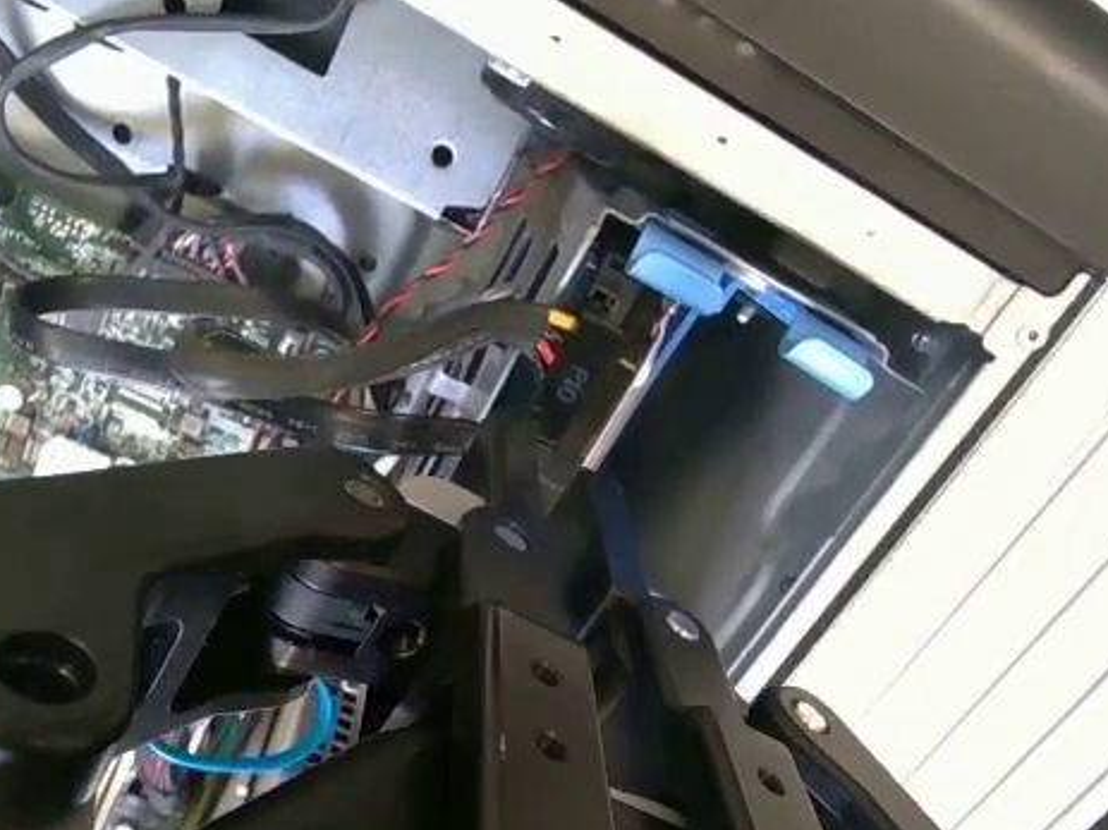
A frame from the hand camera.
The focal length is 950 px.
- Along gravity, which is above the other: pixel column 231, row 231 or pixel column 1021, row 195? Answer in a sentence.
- It's pixel column 1021, row 195.
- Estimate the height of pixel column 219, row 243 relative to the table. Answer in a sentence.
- Its height is 0.018m.
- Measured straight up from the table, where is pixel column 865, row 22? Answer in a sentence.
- It's 0.163m up.
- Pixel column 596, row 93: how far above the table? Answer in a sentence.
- It's 0.163m up.
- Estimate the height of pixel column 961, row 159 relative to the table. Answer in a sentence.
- Its height is 0.164m.
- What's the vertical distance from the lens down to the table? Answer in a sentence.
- The camera is at 0.312m.
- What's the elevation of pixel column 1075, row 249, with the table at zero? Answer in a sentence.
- Its height is 0.165m.
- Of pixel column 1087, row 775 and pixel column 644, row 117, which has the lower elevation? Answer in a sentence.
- Pixel column 1087, row 775 is lower.
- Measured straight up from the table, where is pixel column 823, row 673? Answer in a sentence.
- It's 0.000m up.
